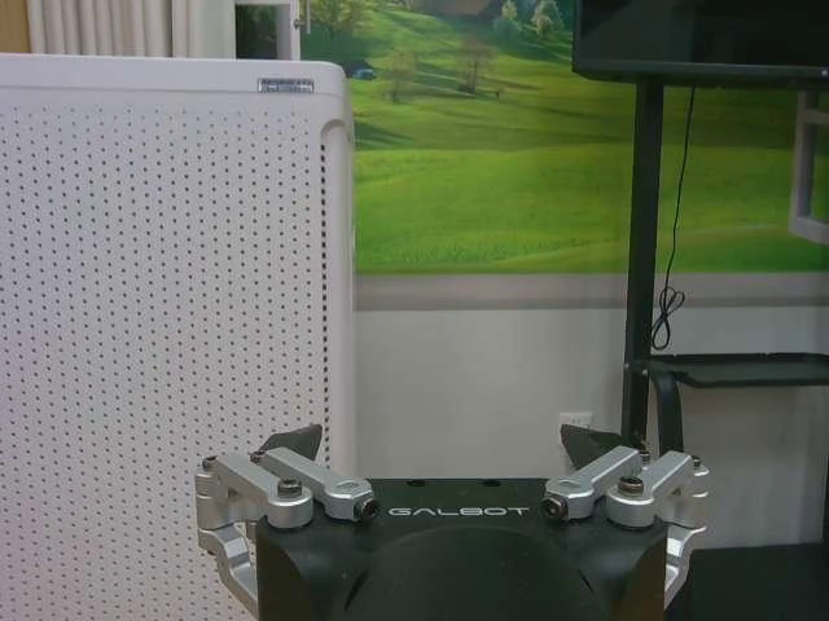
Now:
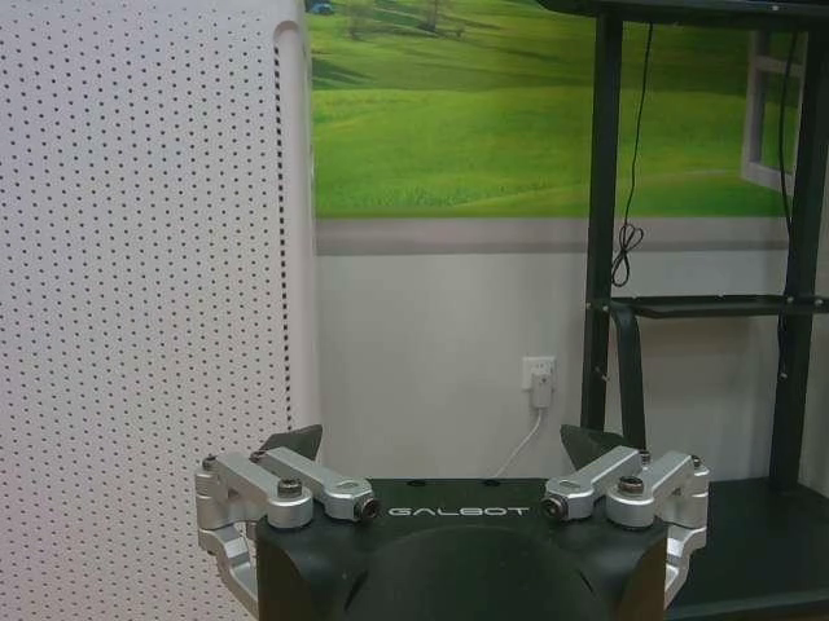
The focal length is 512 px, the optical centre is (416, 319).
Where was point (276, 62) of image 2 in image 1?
[322, 158]
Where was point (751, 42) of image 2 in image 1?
[799, 99]
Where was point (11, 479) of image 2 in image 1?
[67, 549]
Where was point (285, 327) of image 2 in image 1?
[326, 410]
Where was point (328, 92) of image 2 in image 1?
[368, 153]
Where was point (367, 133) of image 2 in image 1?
[406, 192]
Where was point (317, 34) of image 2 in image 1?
[359, 98]
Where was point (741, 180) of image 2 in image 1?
[789, 235]
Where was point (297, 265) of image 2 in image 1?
[338, 350]
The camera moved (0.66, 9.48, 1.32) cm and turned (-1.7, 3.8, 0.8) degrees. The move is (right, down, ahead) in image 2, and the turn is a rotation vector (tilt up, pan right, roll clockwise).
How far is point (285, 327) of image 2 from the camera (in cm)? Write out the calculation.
In image 1: (326, 410)
Lens distortion: small
Without the rotation = (326, 410) rotated by (1.7, -3.8, -0.8) degrees = (292, 397)
Disparity in y = 397 - 327 = 70 px
Pixels from centre = 397 - 319 = 78 px
Depth = (focal length * move down - pixels from centre * move ahead) / disparity = (512 * 9.48 - 78 * 1.32) / 70 = (4853.76 - 102.96) / 70 = 4750.8 / 70 = 67.9 cm
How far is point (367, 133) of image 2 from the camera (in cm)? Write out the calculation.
In image 1: (406, 192)
Lens distortion: small
Without the rotation = (406, 192) rotated by (1.7, -3.8, -0.8) degrees = (370, 176)
Disparity in y = 176 - 133 = 43 px
Pixels from centre = 176 - 319 = -143 px
Depth = (focal length * move down - pixels from centre * move ahead) / disparity = (512 * 9.48 - (-143) * 1.32) / 43 = (4853.76 - (-188.76)) / 43 = 5042.52 / 43 = 117.3 cm
